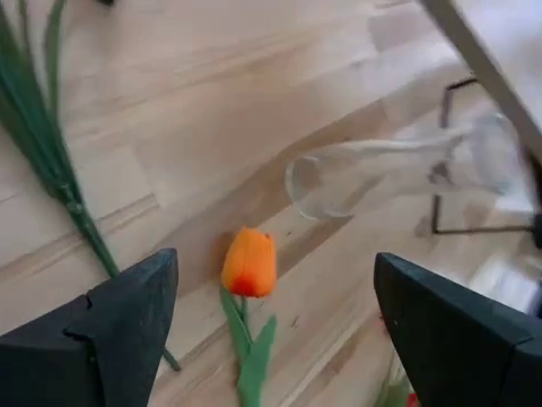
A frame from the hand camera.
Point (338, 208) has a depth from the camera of 13 inches.
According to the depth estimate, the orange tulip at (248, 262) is 9 inches from the camera.
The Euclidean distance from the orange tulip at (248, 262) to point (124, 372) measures 6 inches.
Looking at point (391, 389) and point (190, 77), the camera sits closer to point (190, 77).
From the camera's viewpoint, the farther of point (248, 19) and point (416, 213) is point (416, 213).
